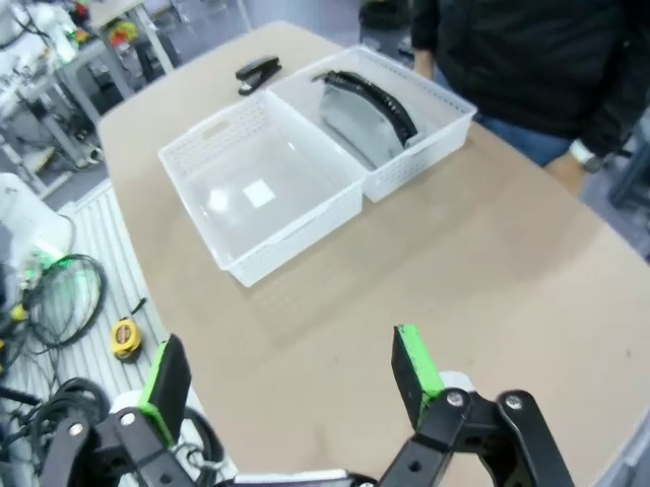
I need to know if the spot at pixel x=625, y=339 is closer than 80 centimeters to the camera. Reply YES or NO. YES
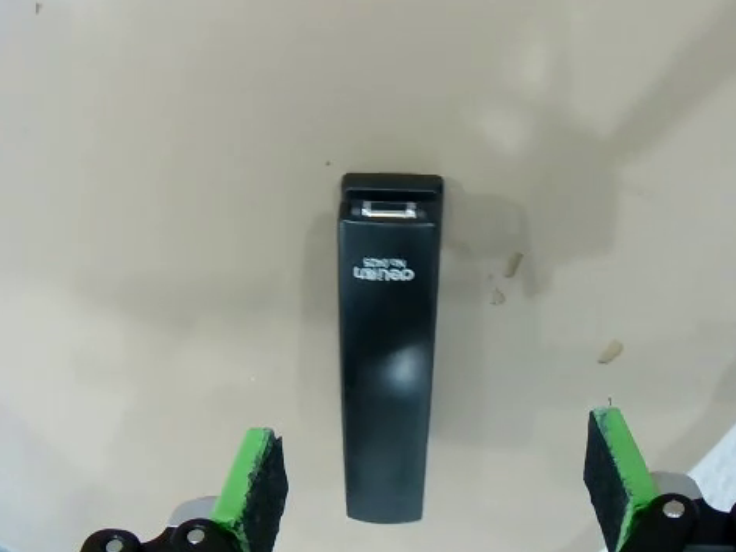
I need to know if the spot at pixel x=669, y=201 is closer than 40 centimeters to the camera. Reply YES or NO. YES
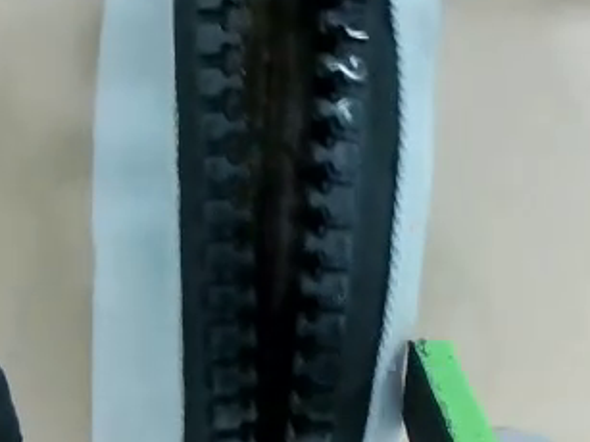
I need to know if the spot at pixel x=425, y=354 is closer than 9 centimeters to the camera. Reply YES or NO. NO
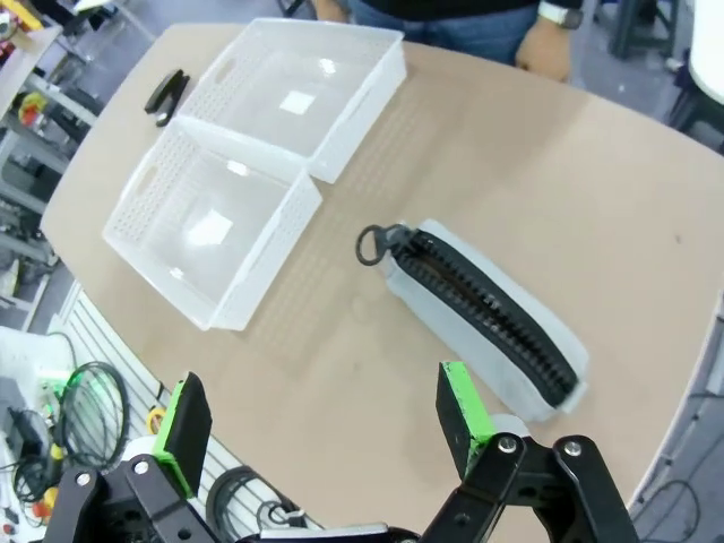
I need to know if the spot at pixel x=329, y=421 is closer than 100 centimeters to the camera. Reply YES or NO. YES
